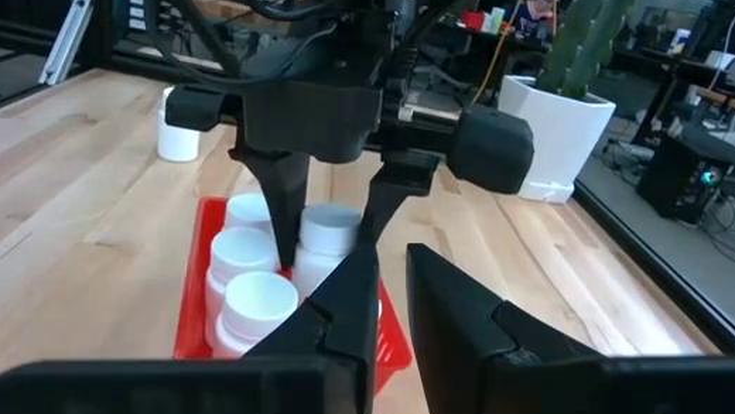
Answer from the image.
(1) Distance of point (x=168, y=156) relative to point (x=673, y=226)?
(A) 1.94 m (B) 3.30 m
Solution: B
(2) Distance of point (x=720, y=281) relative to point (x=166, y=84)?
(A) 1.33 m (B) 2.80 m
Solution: B
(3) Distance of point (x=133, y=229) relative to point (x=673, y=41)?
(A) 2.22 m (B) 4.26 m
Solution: B
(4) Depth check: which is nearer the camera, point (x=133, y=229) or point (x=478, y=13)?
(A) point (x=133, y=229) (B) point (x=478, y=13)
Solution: A
